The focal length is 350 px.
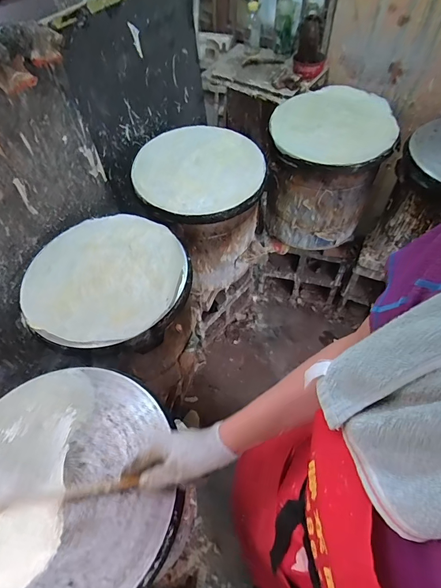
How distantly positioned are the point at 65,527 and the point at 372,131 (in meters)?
1.291

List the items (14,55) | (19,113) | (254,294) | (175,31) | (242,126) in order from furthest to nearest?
(254,294)
(242,126)
(175,31)
(19,113)
(14,55)

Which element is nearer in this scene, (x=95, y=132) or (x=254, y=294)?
(x=95, y=132)

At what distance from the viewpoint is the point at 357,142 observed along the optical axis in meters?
1.115

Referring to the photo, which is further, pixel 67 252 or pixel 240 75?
pixel 240 75

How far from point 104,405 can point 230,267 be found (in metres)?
0.752

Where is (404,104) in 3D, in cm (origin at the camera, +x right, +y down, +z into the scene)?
(76.8, -79.0, 149.1)

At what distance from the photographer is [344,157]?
3.573 feet

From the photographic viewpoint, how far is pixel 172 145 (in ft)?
3.610

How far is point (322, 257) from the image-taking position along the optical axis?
5.339 feet

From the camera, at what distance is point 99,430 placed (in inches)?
23.48

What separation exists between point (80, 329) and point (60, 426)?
0.684 ft

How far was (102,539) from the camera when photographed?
19.98 inches

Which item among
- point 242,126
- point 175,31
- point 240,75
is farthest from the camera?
point 242,126

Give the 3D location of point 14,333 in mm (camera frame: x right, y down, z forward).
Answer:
(-609, 117, 1015)

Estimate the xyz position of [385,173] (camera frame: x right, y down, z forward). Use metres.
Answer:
(0.751, -0.546, 1.621)

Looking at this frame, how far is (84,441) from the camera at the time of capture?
58.5 centimetres

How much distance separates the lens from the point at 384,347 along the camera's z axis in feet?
0.889

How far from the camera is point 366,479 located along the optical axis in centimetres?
26.0

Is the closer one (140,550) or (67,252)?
(140,550)

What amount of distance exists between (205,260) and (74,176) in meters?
0.476

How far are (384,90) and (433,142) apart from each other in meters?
0.549

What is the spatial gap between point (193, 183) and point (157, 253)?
290 millimetres
